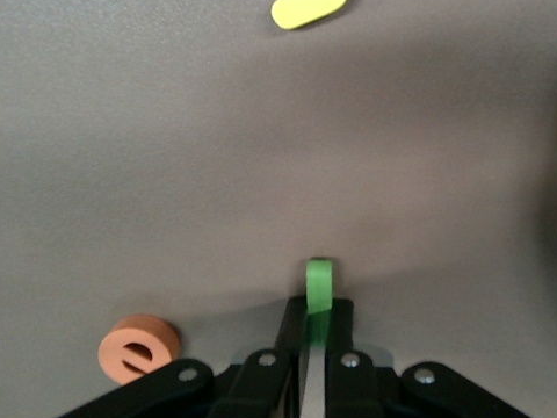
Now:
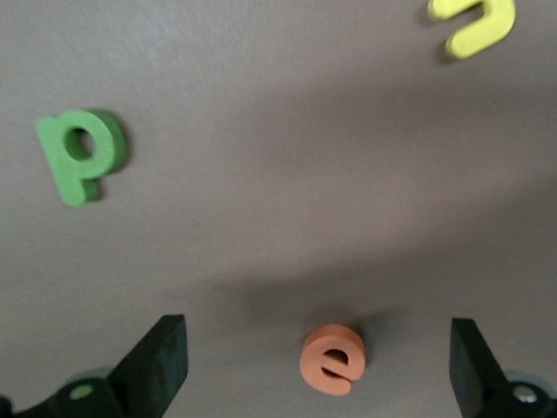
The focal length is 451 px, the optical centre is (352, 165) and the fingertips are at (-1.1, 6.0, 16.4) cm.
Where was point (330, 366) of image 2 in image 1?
[132, 360]
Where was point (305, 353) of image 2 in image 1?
[105, 343]
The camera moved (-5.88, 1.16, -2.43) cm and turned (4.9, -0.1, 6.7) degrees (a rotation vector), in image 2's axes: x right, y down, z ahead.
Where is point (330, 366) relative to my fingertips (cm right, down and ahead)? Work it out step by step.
Match in image 1: (132, 360)
Lens distortion: small
Without the rotation = (132, 360) rotated by (-4.9, 0.1, -6.7) degrees = (151, 433)
Shift in x = 151 - 330 = -179 px
Pixels from centre = 151 - 352 = -201 px
Depth = (focal length · move right - pixels from centre · move ahead) / shift = (451 · (-5.88) - (-201) · (-2.43)) / (-179) = (-2651.88 - 488.43) / (-179) = -3140.31 / (-179) = 17.5 cm
Right of the camera = (x - centre x) · depth / focal length = (330 - 352) · 17.5 / 451 = -0.9 cm
Down from the camera = (y - centre y) · depth / focal length = (366 - 165) · 17.5 / 451 = 7.8 cm
Offset = (right, down, depth) - fingertips = (-0.9, 7.8, 17.5) - (-1.1, 6.0, 16.4) = (0.2, 1.8, 1.1) cm
Between the fingers? no
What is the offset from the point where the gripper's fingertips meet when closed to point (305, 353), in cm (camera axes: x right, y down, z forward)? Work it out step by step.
Match in image 1: (105, 343)
Lens distortion: small
Without the rotation = (105, 343) rotated by (-4.9, 0.1, -6.7) degrees = (121, 418)
Shift in x = 121 - 305 = -184 px
Pixels from centre = 121 - 352 = -231 px
Depth = (focal length · move right - pixels from centre · move ahead) / shift = (451 · (-5.88) - (-231) · (-2.43)) / (-184) = (-2651.88 - 561.33) / (-184) = -3213.21 / (-184) = 17.5 cm
Right of the camera = (x - centre x) · depth / focal length = (305 - 352) · 17.5 / 451 = -1.8 cm
Down from the camera = (y - centre y) · depth / focal length = (353 - 165) · 17.5 / 451 = 7.3 cm
Offset = (right, down, depth) - fingertips = (-1.8, 7.3, 17.5) - (-1.1, 6.0, 16.4) = (-0.7, 1.3, 1.1) cm
Between the fingers? maybe
